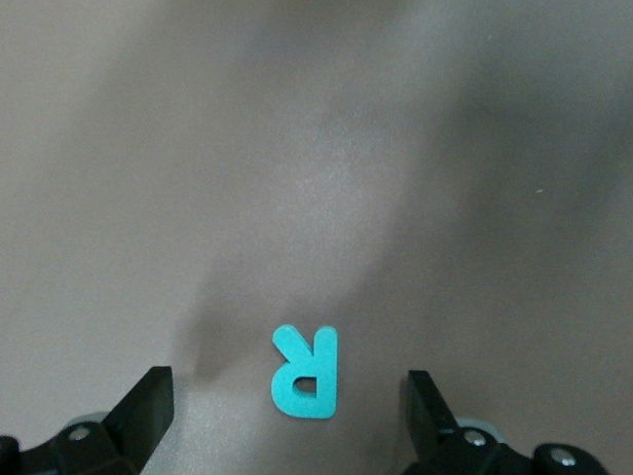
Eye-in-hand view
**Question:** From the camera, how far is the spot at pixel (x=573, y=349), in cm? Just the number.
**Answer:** 15.6

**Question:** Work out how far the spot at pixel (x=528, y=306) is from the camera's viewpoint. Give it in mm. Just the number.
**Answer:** 159

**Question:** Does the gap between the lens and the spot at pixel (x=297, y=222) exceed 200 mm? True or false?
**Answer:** False

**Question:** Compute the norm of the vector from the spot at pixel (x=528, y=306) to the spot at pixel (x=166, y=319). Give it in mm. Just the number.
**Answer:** 148

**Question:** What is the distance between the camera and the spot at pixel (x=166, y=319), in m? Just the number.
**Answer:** 0.166

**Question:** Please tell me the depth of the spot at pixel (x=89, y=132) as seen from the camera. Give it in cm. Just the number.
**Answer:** 17.8

